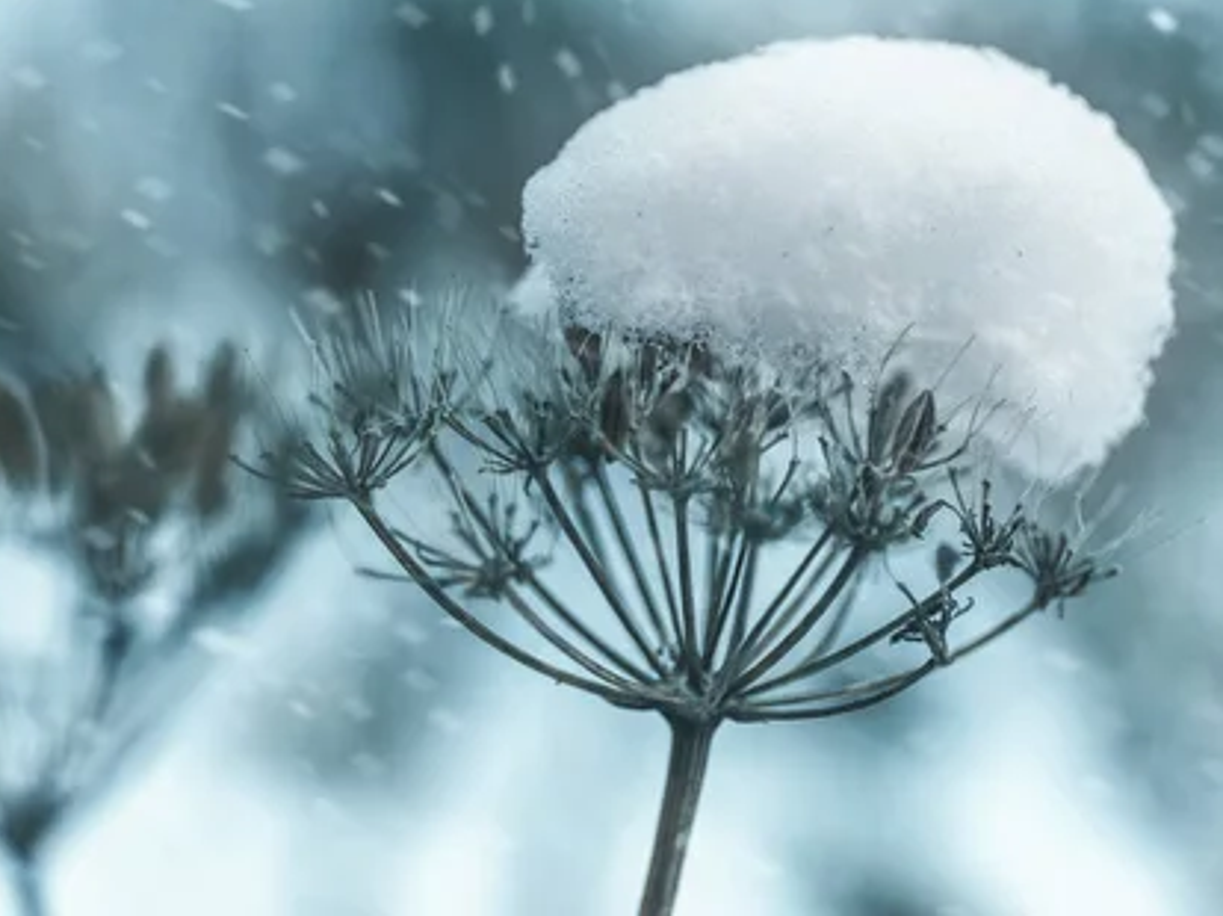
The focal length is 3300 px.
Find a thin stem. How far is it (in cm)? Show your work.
Position in the image: (872, 689)
Opposite edges: (740, 722), (1041, 610)
Apparent span = √((1041 − 740)² + (722 − 610)²) = 321 px
Physical span ≈ 2.5 cm
Depth = focal length × physical span ÷ apparent span = 3300 × 2.5 ÷ 321 = 25.7 cm
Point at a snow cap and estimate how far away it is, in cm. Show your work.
Position in the image: (878, 231)
Opposite edges: (547, 166), (1168, 291)
Apparent span = √((1168 − 547)² + (291 − 166)²) = 633 px
Physical span ≈ 4.8 cm
Depth = focal length × physical span ÷ apparent span = 3300 × 4.8 ÷ 633 = 25.0 cm
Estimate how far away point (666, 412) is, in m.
0.247
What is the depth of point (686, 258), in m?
0.250
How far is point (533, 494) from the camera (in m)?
0.254
